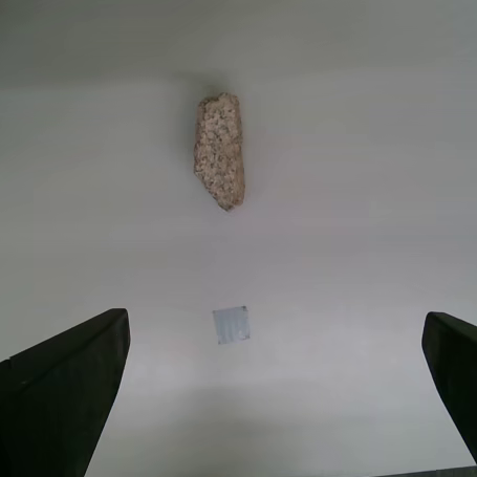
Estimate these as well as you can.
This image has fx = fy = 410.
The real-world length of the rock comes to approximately 6.3 centimetres.
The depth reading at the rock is 23.7 centimetres.
